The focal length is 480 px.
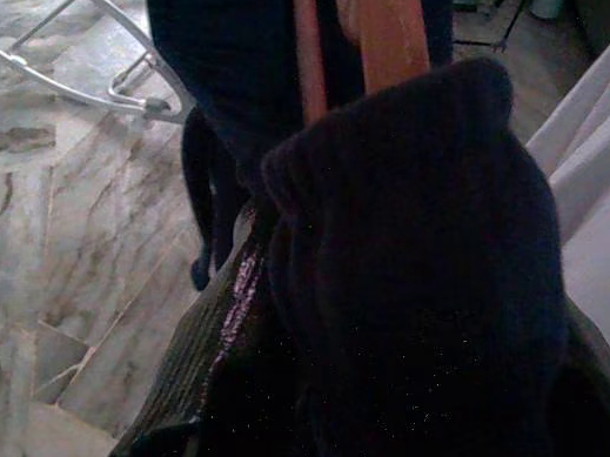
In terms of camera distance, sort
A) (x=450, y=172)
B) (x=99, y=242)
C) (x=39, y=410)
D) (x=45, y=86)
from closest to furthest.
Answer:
(x=450, y=172) < (x=39, y=410) < (x=99, y=242) < (x=45, y=86)

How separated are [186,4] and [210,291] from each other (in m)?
0.06

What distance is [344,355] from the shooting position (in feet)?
0.19

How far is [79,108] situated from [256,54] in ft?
3.57

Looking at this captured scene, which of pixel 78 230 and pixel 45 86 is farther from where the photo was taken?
pixel 45 86

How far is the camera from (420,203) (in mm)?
56

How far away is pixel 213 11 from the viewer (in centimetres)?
9.8

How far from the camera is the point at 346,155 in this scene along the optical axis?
5.7 cm

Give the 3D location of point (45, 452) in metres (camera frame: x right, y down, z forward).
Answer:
(-0.373, 0.323, 0.718)

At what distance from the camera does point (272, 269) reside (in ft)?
0.21

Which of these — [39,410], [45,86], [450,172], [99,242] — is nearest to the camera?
[450,172]

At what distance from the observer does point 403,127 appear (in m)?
0.06

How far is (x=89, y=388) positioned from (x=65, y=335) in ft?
0.33

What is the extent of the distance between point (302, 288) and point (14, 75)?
127.0cm

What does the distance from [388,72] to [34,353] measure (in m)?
0.88

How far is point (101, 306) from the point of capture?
829 millimetres

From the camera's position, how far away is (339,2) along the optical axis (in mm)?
74

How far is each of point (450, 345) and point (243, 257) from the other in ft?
0.10

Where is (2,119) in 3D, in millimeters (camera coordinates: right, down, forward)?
(-636, -232, 1026)

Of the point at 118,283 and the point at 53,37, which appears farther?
the point at 53,37

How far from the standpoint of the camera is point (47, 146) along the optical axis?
3.260ft

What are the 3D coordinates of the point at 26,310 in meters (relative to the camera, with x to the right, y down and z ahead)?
(-0.464, 0.137, 0.823)

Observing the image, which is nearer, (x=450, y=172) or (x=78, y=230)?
(x=450, y=172)
